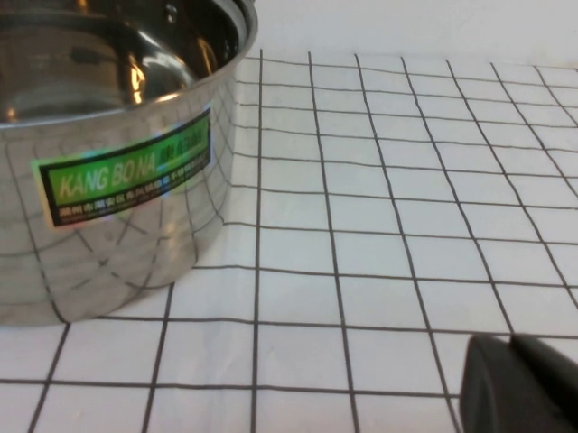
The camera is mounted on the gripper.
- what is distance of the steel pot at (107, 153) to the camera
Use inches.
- Depth: 8.5 inches.
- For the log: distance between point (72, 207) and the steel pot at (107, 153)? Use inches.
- Looks like 1.1 inches.
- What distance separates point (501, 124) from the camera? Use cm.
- Approximately 50.1 centimetres.
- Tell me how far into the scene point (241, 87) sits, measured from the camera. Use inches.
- I'd estimate 19.3 inches.
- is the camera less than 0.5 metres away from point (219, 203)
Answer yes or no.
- Yes
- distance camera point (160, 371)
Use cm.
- Around 27.2 centimetres.
